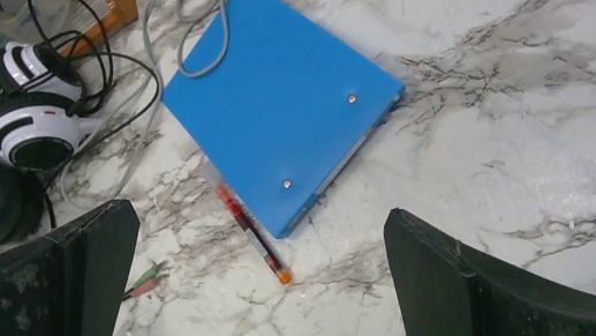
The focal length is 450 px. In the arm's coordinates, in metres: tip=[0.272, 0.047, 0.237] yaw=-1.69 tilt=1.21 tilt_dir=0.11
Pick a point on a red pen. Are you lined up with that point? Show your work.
Red pen: at (269, 255)
Going straight down, the gripper lands at: (420, 256)
Gap right in the picture: about -0.127 m
Gap up in the picture: about 0.006 m
Picture right, in the arm's axes = (cos(yaw), sin(yaw)) = (cos(-1.69), sin(-1.69)) = (-0.119, -0.993)
Picture up, in the arm's axes = (-sin(yaw), cos(yaw)) = (0.993, -0.119)
Move = gap right * picture right + gap up * picture up = -0.127 * (-0.119, -0.993) + 0.006 * (0.993, -0.119) = (0.021, 0.125) m
Target = tip + move = (0.272, 0.047) + (0.021, 0.125) = (0.293, 0.172) m
Distance to move = sqrt(0.021^2 + 0.125^2) = 0.127 m
Lined up (within 0.02 m)? 0.127 >= 0.02, so no
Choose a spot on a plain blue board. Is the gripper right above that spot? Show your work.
Plain blue board: at (271, 117)
Going straight down, the gripper lands at: (420, 256)
Gap right in the picture: about -0.113 m
Gap up in the picture: about 0.126 m
Picture right, in the arm's axes = (cos(yaw), sin(yaw)) = (cos(-1.69), sin(-1.69)) = (-0.119, -0.993)
Picture up, in the arm's axes = (-sin(yaw), cos(yaw)) = (0.993, -0.119)
Move = gap right * picture right + gap up * picture up = -0.113 * (-0.119, -0.993) + 0.126 * (0.993, -0.119) = (0.139, 0.097) m
Target = tip + move = (0.272, 0.047) + (0.139, 0.097) = (0.411, 0.144) m
Distance to move = sqrt(0.139^2 + 0.097^2) = 0.169 m
Lined up (within 0.02 m)? 0.169 >= 0.02, so no
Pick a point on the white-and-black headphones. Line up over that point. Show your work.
White-and-black headphones: at (40, 126)
Going straight down, the gripper lands at: (420, 256)
Gap right in the picture: about -0.361 m
Gap up in the picture: about 0.148 m
Picture right, in the arm's axes = (cos(yaw), sin(yaw)) = (cos(-1.69), sin(-1.69)) = (-0.119, -0.993)
Picture up, in the arm's axes = (-sin(yaw), cos(yaw)) = (0.993, -0.119)
Move = gap right * picture right + gap up * picture up = -0.361 * (-0.119, -0.993) + 0.148 * (0.993, -0.119) = (0.190, 0.341) m
Target = tip + move = (0.272, 0.047) + (0.190, 0.341) = (0.462, 0.388) m
Distance to move = sqrt(0.190^2 + 0.341^2) = 0.390 m
Already lined up (within 0.02 m)? 0.390 >= 0.02, so no
